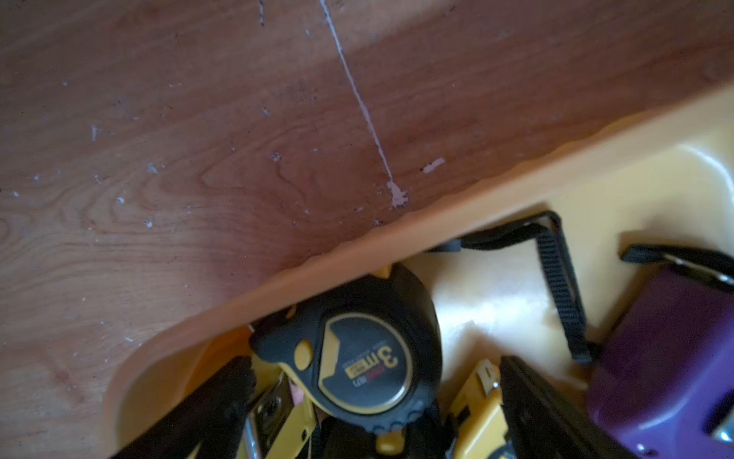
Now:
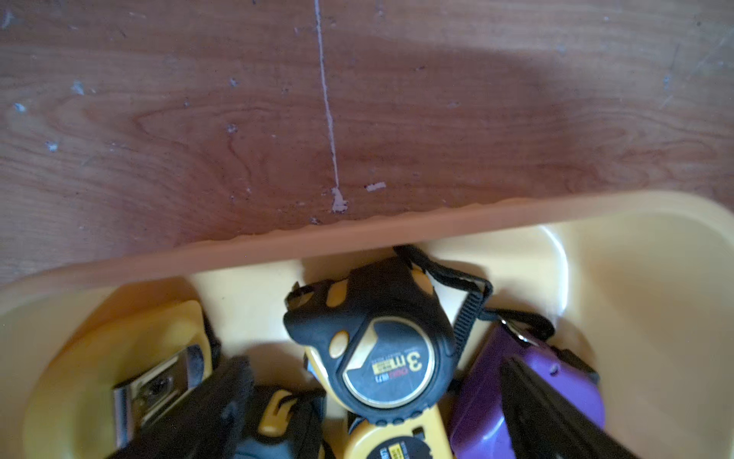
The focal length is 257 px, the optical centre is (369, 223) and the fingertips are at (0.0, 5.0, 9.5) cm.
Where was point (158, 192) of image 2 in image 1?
[233, 238]
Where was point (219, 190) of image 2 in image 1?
[281, 220]
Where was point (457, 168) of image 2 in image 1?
[528, 110]
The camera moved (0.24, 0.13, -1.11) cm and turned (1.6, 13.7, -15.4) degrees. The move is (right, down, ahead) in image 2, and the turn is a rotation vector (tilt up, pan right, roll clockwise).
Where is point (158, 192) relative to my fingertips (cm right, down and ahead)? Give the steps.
Match in image 1: (233, 238)
Lens distortion: small, but non-square pixels can throw off triangulation
Estimated depth ≈ 12.2 cm
Right of the camera = (x - centre x) * depth / focal length = (158 - 369) * 12.2 / 257 = -10.0 cm
Down from the camera = (y - centre y) * depth / focal length = (192 - 223) * 12.2 / 257 = -1.5 cm
From the fingertips = (right, down, depth) - fingertips = (-10.0, -1.5, 12.2) - (0.0, 5.0, 9.5) = (-10.0, -6.5, 2.7) cm
Between the fingers? no
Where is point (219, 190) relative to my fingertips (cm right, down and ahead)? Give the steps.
Match in image 1: (281, 220)
Lens distortion: small
With the camera's turn undone = (281, 220) rotated by (-1.6, -13.7, 15.4) degrees = (209, 192)
Shift in x = 209 - 219 = -10 px
Pixels from centre = 209 - 369 = -160 px
Depth = (focal length * move right - pixels from centre * move ahead) / shift = (257 * 0.24 - (-160) * (-1.11)) / (-10) = (61.68 - 177.6) / (-10) = -115.92 / (-10) = 11.6 cm
Right of the camera = (x - centre x) * depth / focal length = (219 - 369) * 11.6 / 257 = -6.8 cm
Down from the camera = (y - centre y) * depth / focal length = (190 - 223) * 11.6 / 257 = -1.5 cm
From the fingertips = (right, down, depth) - fingertips = (-6.8, -1.5, 11.6) - (0.0, 5.0, 9.5) = (-6.8, -6.5, 2.1) cm
Between the fingers? no
